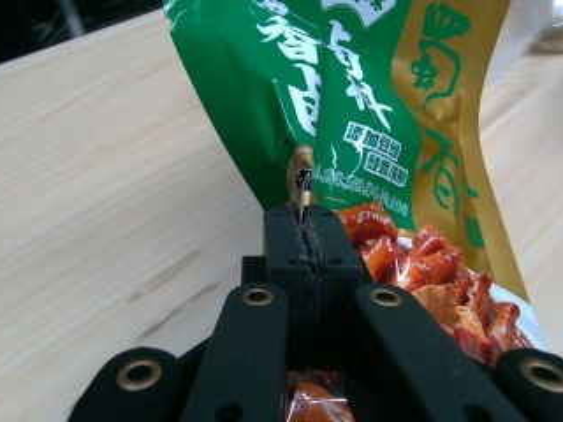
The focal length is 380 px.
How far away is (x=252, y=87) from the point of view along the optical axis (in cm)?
11.5

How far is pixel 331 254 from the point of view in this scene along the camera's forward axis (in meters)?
0.084

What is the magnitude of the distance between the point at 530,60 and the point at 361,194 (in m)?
0.371

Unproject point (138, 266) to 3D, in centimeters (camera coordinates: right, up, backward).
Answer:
(-9.0, -3.5, -23.7)

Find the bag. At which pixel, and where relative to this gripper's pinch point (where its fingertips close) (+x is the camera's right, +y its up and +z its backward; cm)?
[349,106], offset (1.9, 4.4, -1.9)

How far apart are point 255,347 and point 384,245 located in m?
0.072

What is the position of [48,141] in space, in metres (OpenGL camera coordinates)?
(-0.192, 0.057, -0.304)

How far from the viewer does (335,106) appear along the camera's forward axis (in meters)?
0.129

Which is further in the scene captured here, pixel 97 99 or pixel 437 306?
pixel 97 99

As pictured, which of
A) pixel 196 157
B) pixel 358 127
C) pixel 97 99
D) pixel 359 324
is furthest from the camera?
pixel 97 99

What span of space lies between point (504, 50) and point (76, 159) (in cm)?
43.1

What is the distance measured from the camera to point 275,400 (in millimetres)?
49

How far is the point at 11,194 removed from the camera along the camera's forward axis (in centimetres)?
26.9

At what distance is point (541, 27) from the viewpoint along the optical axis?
395 mm

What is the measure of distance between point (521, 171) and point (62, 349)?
0.336 meters

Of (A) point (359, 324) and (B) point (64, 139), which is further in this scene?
(B) point (64, 139)

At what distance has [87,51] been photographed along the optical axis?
0.390 m

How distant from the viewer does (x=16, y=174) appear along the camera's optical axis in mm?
281
